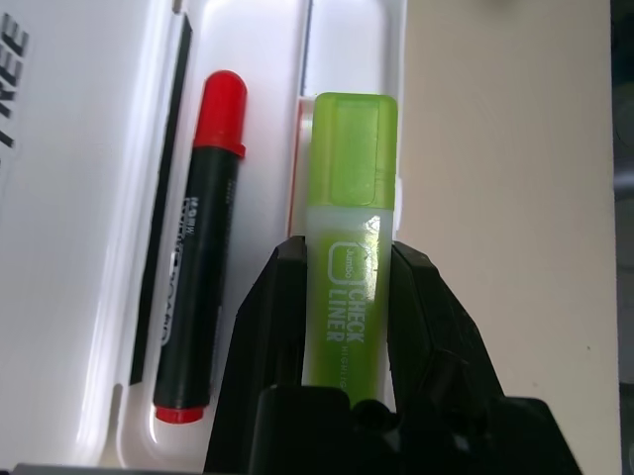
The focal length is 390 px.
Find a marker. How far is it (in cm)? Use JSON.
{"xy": [199, 259], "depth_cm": 13.2}
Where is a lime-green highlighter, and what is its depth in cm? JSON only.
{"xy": [353, 145], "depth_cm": 11.2}
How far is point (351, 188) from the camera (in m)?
0.11
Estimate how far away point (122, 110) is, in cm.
13.1
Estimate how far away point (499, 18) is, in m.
0.16
